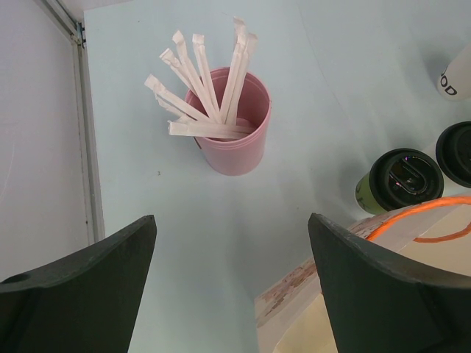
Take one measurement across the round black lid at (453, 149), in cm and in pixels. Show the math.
Actual size: about 7.6 cm
Opposite edges: (453, 125), (453, 181)
Size in pixels = 181 - 125 = 56 px
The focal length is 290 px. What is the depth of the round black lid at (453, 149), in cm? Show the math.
Distance = focal length * actual size / size in pixels = 290 * 7.6 / 56 = 39.4 cm
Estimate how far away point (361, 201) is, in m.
0.438
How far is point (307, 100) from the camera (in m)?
0.516
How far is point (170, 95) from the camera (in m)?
0.327
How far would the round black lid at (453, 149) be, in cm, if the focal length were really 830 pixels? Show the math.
Distance = focal length * actual size / size in pixels = 830 * 7.6 / 56 = 112.6 cm
